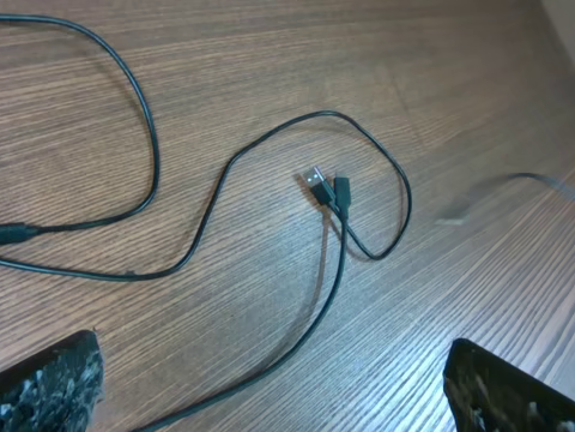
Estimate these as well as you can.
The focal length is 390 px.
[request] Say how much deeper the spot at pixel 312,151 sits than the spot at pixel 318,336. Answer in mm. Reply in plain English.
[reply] The camera's distance to the spot at pixel 312,151 is greater than its distance to the spot at pixel 318,336 by 42 millimetres.
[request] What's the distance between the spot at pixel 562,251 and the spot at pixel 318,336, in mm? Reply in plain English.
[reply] A string stretched from the spot at pixel 562,251 to the spot at pixel 318,336 would measure 381 millimetres.
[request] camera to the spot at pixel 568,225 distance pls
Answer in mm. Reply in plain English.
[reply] Seen from the camera, the spot at pixel 568,225 lies at a depth of 507 millimetres.
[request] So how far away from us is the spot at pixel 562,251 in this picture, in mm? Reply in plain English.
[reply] Along the camera's viewing axis, the spot at pixel 562,251 is 480 millimetres out.
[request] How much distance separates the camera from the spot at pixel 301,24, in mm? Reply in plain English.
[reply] The spot at pixel 301,24 has a depth from the camera of 345 millimetres.
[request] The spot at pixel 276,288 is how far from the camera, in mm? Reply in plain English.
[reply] Along the camera's viewing axis, the spot at pixel 276,288 is 264 millimetres out.
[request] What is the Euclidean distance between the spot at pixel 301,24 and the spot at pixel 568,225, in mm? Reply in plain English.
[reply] The distance from the spot at pixel 301,24 to the spot at pixel 568,225 is 428 millimetres.
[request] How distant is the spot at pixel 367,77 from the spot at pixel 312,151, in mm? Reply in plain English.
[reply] The direct distance between the spot at pixel 312,151 and the spot at pixel 367,77 works out to 116 millimetres.
